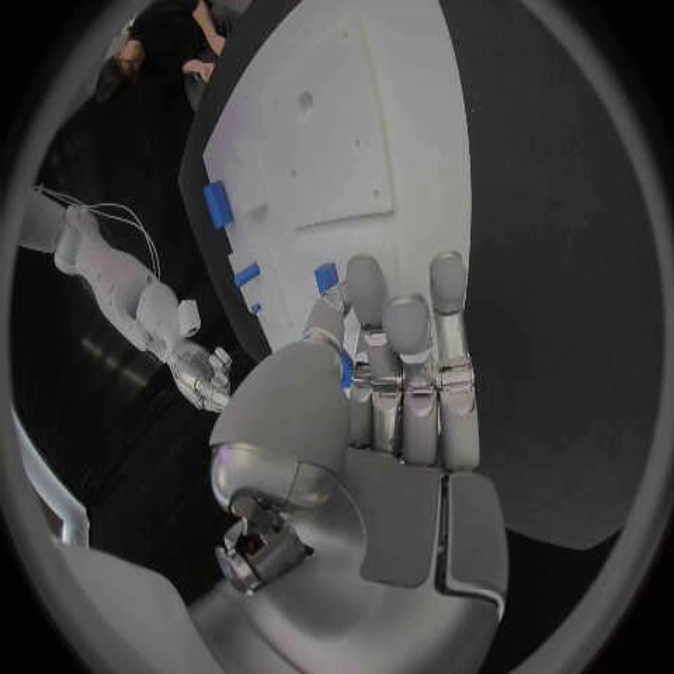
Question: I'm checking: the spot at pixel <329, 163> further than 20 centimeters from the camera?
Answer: no

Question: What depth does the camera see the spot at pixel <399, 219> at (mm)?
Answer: 125 millimeters

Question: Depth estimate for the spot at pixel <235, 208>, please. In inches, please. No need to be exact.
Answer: 10 inches

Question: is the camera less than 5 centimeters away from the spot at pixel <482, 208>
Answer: no

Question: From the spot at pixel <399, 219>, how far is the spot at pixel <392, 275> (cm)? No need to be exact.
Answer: 4 centimeters

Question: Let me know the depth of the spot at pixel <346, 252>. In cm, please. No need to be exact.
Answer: 16 centimeters

